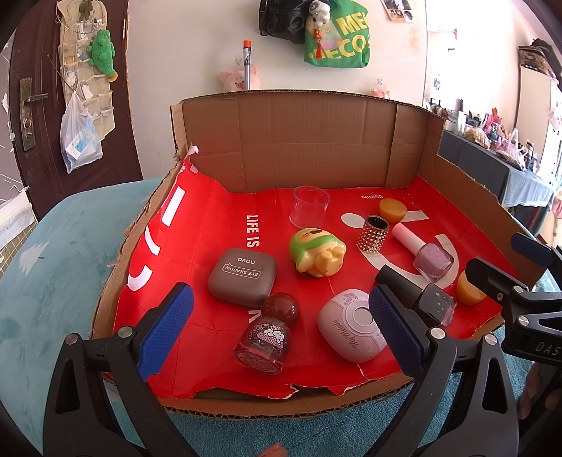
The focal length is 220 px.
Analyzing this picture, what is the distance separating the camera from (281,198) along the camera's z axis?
274 mm

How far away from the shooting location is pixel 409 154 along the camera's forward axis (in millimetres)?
281

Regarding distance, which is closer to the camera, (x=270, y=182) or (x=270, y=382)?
(x=270, y=382)

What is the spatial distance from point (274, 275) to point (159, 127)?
1242 millimetres

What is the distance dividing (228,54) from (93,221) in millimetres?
1021

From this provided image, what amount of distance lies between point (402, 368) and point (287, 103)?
0.265 metres

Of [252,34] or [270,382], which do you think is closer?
[270,382]

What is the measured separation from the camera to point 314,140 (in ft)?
0.865

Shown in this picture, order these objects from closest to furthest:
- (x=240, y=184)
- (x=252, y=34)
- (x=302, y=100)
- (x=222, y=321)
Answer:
1. (x=222, y=321)
2. (x=302, y=100)
3. (x=240, y=184)
4. (x=252, y=34)

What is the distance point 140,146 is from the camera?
1061 millimetres

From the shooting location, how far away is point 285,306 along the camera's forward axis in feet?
0.444

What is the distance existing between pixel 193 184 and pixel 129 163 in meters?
1.135

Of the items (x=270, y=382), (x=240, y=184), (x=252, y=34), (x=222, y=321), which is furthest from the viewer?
(x=252, y=34)

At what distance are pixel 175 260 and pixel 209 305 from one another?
0.151ft

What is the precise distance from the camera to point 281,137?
257 mm

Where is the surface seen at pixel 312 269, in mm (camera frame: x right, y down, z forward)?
(24, 32, 168)

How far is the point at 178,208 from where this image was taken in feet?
0.663

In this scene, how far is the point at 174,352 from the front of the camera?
0.114m

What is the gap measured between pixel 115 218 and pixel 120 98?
3.453 feet

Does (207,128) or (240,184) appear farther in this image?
(240,184)

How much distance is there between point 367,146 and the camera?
273 millimetres

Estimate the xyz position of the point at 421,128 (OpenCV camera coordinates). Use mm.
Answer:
(211, -149, 256)

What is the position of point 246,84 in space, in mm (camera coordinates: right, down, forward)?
(-154, -651, 831)
